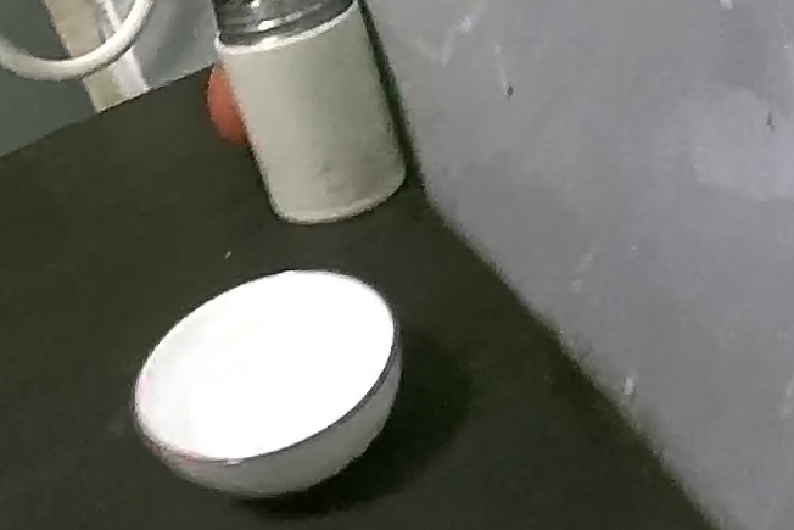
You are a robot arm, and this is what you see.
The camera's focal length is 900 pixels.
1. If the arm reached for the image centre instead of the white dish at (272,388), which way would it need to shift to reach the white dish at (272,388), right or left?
left
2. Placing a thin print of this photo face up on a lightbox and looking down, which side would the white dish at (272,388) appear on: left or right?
left
